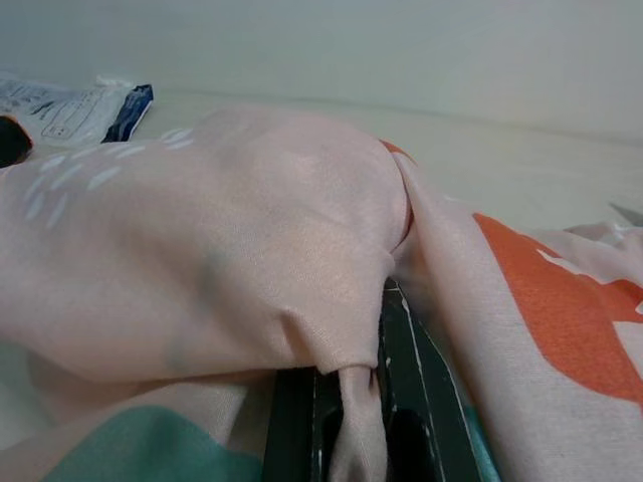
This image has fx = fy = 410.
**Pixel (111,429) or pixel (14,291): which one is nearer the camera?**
Looking at pixel (111,429) and pixel (14,291), what sits nearer the lens is pixel (111,429).

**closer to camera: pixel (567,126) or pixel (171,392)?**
Looking at pixel (567,126) and pixel (171,392), what sits nearer the lens is pixel (171,392).

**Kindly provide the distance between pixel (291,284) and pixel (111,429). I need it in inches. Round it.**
distance from pixel (291,284) to pixel (111,429) is roughly 2 inches

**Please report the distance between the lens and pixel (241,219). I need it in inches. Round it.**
Pixel (241,219) sits 3 inches from the camera.

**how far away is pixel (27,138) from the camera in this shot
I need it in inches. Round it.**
Seen from the camera, pixel (27,138) lies at a depth of 23 inches.

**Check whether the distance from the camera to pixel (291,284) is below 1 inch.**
No

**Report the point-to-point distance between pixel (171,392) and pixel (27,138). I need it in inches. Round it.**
Pixel (171,392) and pixel (27,138) sit about 26 inches from each other.

